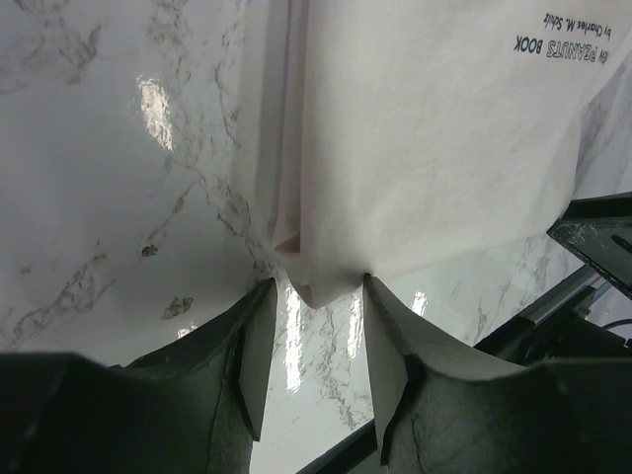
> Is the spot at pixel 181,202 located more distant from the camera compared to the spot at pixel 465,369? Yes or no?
Yes.
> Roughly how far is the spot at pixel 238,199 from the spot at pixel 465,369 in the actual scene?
8.9 centimetres.
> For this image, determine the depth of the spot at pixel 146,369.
6.6 centimetres.
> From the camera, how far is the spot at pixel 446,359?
7.3 centimetres.
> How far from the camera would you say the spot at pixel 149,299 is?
12.2 centimetres.
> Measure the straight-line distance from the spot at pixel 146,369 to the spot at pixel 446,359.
5.4 centimetres.
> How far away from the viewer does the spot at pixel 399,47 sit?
12.6 centimetres.
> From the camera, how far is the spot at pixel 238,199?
12.9 centimetres.
